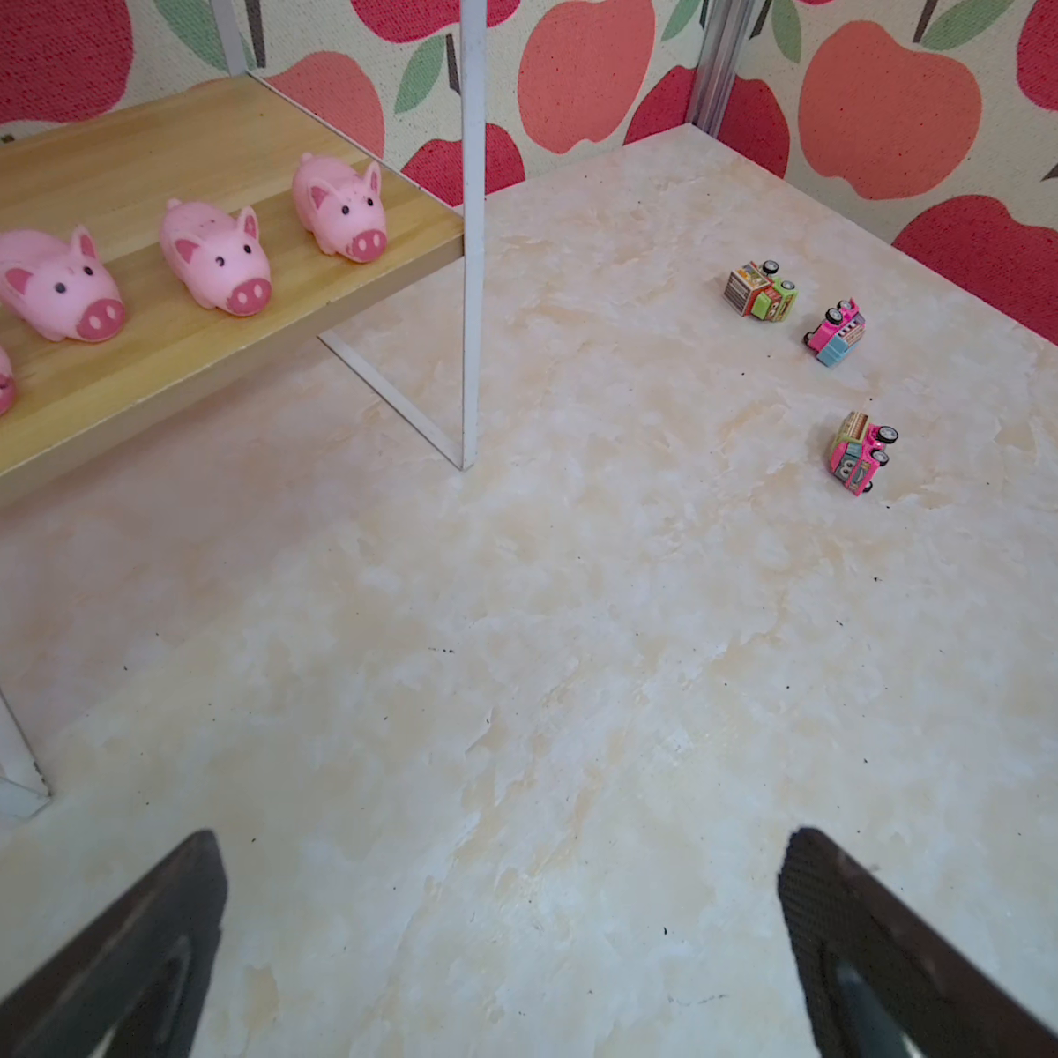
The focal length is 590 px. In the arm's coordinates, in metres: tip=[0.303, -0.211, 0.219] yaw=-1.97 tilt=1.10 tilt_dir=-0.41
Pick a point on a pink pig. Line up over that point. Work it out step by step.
Pink pig: pixel (51, 280)
Where the gripper would land: (483, 938)
Gap right in the image ≈ -0.152 m
Gap up in the image ≈ 0.164 m
Image right, in the arm's axes = (cos(yaw), sin(yaw)) = (cos(-1.97), sin(-1.97)) = (-0.389, -0.921)
Image up, in the arm's axes = (-sin(yaw), cos(yaw)) = (0.921, -0.389)
Move = gap right * image right + gap up * image up = -0.152 * (-0.389, -0.921) + 0.164 * (0.921, -0.389) = (0.210, 0.076) m
Target = tip + move = (0.303, -0.211) + (0.210, 0.076) = (0.513, -0.135) m
Distance to move = sqrt(0.210^2 + 0.076^2) = 0.223 m
Lined up already (within 0.02 m)? 0.223 >= 0.02, so no
